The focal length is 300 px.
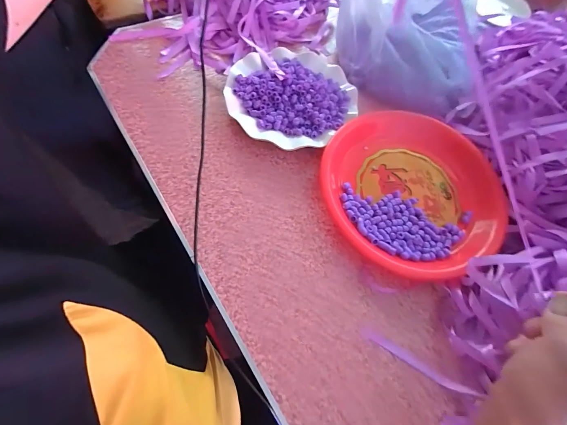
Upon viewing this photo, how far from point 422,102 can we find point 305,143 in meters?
0.207

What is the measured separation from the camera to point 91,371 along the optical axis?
193mm

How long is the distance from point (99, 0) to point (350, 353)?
0.661 metres

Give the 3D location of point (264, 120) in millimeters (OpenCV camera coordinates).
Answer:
(-25, -124, 399)

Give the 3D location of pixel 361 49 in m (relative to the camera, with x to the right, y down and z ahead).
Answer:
(0.117, -0.244, 0.447)

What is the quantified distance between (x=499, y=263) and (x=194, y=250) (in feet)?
1.080

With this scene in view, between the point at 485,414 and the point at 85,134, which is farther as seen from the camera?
the point at 85,134

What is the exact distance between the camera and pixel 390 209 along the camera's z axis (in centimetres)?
36.4

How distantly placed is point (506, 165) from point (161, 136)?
44.9cm

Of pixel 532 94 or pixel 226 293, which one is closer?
pixel 226 293

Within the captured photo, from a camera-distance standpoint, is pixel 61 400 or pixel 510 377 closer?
pixel 61 400

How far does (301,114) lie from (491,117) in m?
0.260

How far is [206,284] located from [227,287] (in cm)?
2.2

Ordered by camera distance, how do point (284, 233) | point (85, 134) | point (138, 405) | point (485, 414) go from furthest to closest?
point (85, 134), point (284, 233), point (485, 414), point (138, 405)

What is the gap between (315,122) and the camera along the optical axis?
0.401 m

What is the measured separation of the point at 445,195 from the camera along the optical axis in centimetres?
38.8

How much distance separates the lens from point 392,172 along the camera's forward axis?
0.398 m

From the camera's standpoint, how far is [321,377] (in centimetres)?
28.4

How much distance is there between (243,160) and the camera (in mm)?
388

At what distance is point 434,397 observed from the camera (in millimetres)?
286

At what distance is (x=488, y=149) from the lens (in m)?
0.401

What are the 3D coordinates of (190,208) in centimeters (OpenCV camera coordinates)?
(-10.9, -0.4, 34.9)

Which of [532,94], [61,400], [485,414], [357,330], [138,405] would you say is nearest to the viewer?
[61,400]
